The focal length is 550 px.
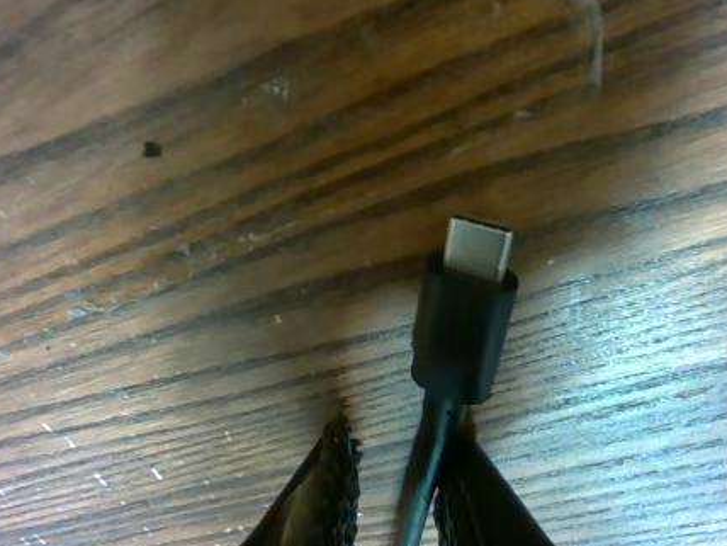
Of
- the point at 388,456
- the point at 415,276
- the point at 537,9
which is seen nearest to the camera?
the point at 537,9

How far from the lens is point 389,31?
2.44 inches

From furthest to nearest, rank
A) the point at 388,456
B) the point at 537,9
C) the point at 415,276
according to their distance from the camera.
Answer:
the point at 388,456
the point at 415,276
the point at 537,9

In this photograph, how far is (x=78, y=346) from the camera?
0.313ft

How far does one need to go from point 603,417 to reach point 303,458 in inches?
2.09

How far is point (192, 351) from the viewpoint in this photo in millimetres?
92

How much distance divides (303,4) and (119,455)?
0.290 feet

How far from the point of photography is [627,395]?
8.3 cm

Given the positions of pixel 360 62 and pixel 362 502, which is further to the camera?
pixel 362 502

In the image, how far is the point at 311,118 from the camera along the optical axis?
6.9cm

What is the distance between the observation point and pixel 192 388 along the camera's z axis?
9.7 cm

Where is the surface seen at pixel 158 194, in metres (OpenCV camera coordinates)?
(-0.028, -0.011, 0.078)

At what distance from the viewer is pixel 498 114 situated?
65mm

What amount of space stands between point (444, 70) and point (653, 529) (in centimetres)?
9.2

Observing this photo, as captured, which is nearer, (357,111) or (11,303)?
(357,111)

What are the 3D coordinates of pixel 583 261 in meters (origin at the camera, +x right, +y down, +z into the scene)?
(0.030, -0.002, 0.073)

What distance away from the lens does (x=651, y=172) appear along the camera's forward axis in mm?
65

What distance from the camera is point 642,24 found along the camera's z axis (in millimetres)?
57

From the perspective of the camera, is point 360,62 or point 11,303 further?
point 11,303

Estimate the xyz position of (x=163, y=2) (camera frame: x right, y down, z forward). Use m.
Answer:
(-0.023, -0.031, 0.065)

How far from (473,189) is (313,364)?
0.128 feet

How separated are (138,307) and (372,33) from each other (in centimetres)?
5.5

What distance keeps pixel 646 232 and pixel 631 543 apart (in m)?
0.067
